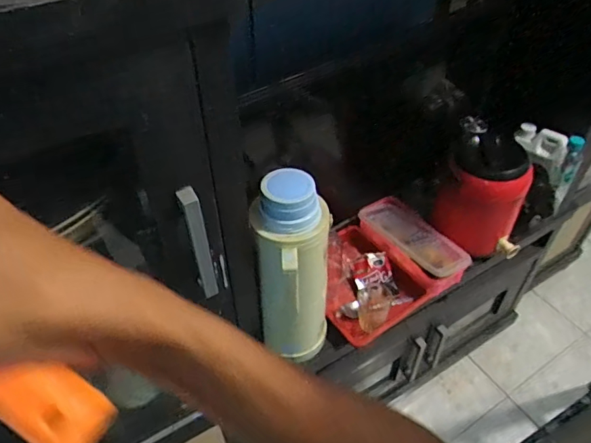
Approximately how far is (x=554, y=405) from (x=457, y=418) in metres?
0.294

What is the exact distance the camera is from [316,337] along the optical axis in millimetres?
874

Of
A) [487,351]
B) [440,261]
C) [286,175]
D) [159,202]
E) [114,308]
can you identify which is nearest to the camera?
[114,308]

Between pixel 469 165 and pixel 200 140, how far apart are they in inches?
26.73

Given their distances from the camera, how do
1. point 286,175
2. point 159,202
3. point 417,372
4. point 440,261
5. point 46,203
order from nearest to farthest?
point 46,203 < point 159,202 < point 286,175 < point 440,261 < point 417,372

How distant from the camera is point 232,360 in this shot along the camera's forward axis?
20.8 centimetres

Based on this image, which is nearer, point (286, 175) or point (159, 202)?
point (159, 202)

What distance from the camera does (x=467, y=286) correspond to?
1291 mm

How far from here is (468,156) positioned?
1014 mm

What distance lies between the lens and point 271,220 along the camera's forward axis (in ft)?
2.255

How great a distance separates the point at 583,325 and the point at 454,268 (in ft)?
3.328

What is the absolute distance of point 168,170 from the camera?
533mm

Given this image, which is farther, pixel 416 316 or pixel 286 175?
pixel 416 316

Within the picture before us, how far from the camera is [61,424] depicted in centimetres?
17.7

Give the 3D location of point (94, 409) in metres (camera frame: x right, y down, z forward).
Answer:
(-0.081, 0.076, 0.190)

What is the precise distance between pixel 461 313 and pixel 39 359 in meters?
1.377

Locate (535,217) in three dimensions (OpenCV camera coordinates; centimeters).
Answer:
(57.1, -1.0, 111.5)

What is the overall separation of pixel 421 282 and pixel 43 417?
0.884m

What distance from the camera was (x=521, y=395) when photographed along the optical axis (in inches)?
60.66

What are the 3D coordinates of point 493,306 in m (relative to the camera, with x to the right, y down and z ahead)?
(0.604, 0.260, 1.436)

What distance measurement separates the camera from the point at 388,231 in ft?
3.348

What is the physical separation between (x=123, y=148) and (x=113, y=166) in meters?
0.023

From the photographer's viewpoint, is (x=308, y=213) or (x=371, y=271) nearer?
(x=308, y=213)
